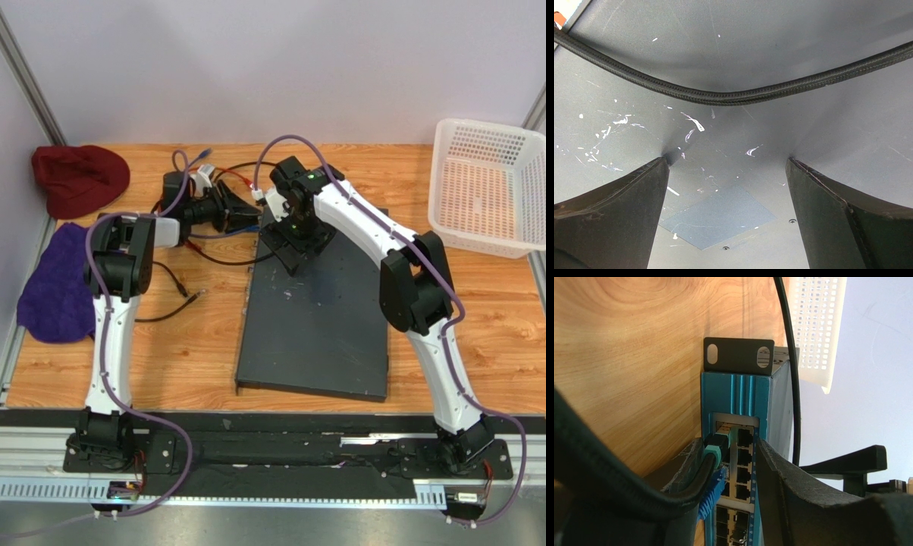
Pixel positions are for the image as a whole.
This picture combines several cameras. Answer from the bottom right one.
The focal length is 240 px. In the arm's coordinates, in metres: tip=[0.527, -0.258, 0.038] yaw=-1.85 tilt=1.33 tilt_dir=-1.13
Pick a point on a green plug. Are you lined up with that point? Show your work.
Green plug: at (716, 444)
Where the gripper would land if it went straight down: (728, 444)
Gap right in the image ≈ -0.013 m
Gap up in the image ≈ 0.003 m
Image right, in the arm's axes = (cos(yaw), sin(yaw)) = (cos(-1.85), sin(-1.85)) = (-0.276, -0.961)
Image up, in the arm's axes = (-sin(yaw), cos(yaw)) = (0.961, -0.276)
Move = gap right × image right + gap up × image up = -0.013 × (-0.276, -0.961) + 0.003 × (0.961, -0.276) = (0.006, 0.012) m
Goal = tip + move = (0.527, -0.258) + (0.006, 0.012) = (0.533, -0.246) m
Length of the move = √(0.006² + 0.012²) = 0.013 m
Lined up (within 0.02 m)? 0.013 < 0.02, so yes
